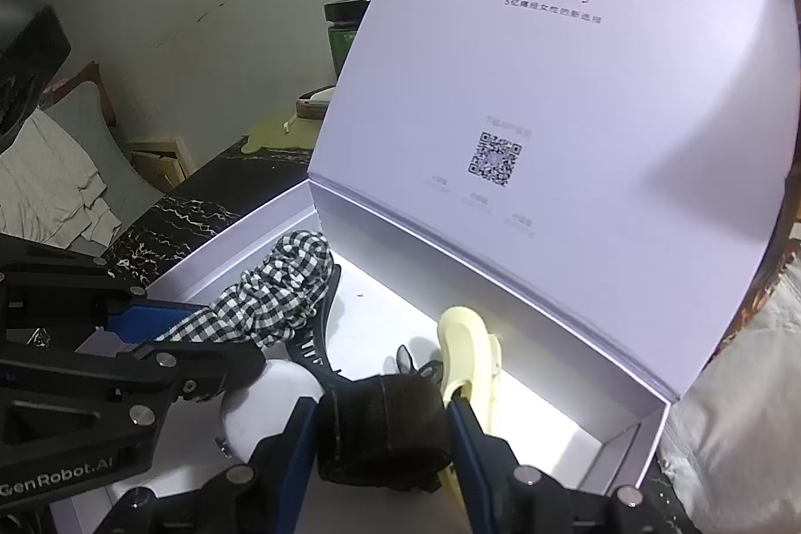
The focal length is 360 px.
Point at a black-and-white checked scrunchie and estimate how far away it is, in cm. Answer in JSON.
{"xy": [276, 297], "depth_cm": 13.7}
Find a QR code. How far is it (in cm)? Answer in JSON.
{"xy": [496, 155], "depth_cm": 12.9}
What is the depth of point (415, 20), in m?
0.137
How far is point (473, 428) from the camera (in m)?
0.097
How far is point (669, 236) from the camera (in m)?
0.092
